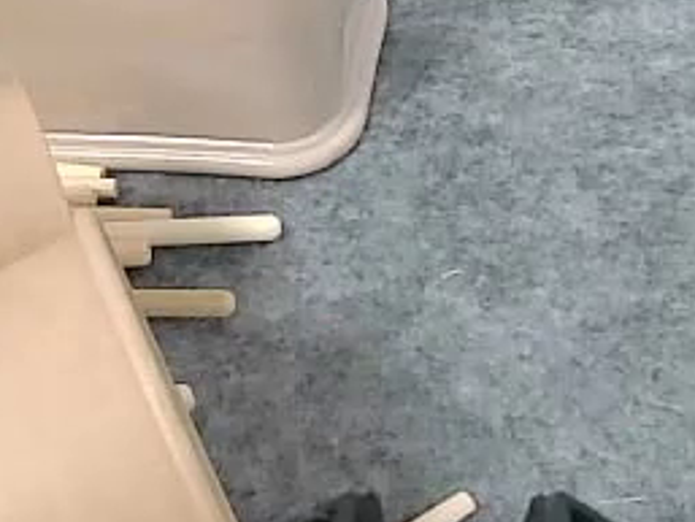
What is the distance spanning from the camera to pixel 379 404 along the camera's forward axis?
9.07 inches

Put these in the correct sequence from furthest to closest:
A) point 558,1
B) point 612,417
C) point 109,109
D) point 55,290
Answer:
point 558,1 → point 109,109 → point 612,417 → point 55,290

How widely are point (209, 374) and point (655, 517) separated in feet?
0.29

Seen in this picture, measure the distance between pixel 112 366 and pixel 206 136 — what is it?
0.12 metres

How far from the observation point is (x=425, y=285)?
0.25 meters

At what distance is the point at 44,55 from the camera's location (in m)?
0.26

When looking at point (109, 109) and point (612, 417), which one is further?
point (109, 109)

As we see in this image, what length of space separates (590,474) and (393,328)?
5.1 cm

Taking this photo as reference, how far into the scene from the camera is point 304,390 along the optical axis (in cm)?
23.5

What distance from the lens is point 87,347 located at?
0.16 metres

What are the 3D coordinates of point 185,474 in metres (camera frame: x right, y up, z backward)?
(-0.020, -0.026, -0.151)

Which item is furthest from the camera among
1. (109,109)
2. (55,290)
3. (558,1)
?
(558,1)

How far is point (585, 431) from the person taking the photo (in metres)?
0.22

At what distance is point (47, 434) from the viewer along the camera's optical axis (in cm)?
15.1

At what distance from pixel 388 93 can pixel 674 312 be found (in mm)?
91

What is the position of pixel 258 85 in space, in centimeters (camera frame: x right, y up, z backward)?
(-1.8, 3.7, -25.9)

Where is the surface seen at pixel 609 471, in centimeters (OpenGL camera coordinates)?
(4.7, -3.8, -21.4)

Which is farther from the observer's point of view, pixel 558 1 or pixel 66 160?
pixel 558 1

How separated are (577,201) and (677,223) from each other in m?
0.02

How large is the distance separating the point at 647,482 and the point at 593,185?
74 mm

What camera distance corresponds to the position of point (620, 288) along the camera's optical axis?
242 mm

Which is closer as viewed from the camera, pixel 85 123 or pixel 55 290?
pixel 55 290

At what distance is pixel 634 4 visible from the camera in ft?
0.99
